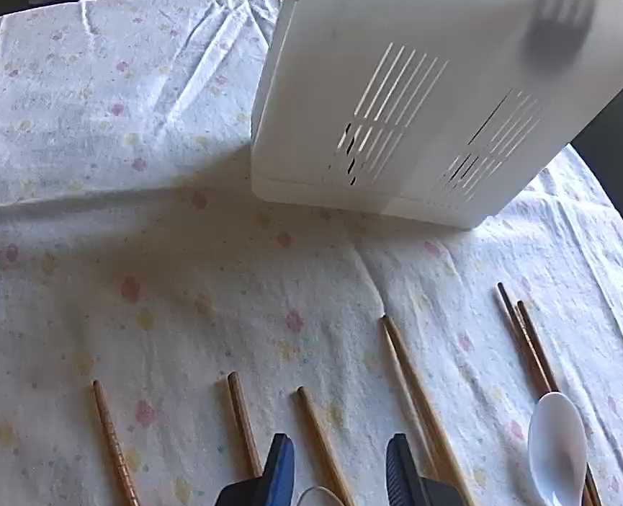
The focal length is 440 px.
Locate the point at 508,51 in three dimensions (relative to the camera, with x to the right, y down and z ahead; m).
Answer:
(0.069, -0.077, 0.139)

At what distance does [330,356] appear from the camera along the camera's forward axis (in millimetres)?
174

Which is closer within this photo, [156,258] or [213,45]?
[156,258]

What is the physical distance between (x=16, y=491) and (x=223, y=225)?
13.8 centimetres

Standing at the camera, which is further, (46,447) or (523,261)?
(523,261)

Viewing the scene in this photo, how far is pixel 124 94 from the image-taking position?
0.23 meters

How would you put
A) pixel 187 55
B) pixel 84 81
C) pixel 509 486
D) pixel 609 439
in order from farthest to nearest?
pixel 187 55, pixel 84 81, pixel 609 439, pixel 509 486

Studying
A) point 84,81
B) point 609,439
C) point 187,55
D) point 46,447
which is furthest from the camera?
point 187,55

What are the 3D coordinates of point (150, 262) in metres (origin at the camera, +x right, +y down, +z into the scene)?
(-0.066, 0.002, 0.175)

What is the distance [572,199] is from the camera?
0.31m

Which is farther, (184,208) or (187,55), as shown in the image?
(187,55)

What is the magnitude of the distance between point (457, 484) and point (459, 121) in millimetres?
147

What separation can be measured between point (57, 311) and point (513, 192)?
0.22m

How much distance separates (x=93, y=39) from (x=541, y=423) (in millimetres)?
358

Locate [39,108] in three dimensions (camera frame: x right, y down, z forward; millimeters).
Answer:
(-154, -90, 211)

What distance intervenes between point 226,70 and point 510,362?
239 millimetres

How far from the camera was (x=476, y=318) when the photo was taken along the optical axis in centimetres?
20.9

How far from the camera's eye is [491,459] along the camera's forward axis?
16.6 cm

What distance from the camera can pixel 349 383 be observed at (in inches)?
6.67

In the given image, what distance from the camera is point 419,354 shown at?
18.5cm

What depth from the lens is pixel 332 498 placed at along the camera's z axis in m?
0.14

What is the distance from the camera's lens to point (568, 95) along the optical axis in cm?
15.5

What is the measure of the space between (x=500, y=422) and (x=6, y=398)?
0.679 ft
